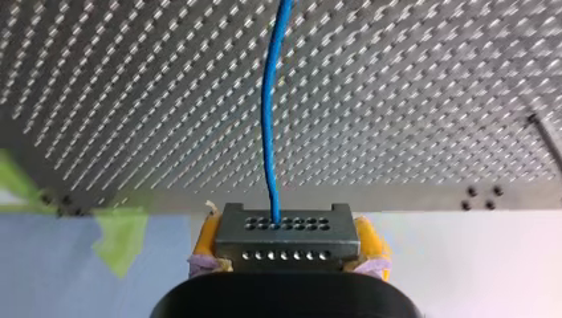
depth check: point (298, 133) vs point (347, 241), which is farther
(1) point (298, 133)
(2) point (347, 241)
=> 1
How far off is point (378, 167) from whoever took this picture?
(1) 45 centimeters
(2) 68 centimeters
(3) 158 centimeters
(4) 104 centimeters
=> 1
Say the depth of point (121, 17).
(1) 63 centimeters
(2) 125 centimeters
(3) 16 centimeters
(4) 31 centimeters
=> 4
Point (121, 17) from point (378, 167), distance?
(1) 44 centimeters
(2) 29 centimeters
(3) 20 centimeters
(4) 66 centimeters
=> 2
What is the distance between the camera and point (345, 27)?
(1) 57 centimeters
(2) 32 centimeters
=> 2
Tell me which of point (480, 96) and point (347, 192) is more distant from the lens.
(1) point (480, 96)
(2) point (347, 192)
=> 2
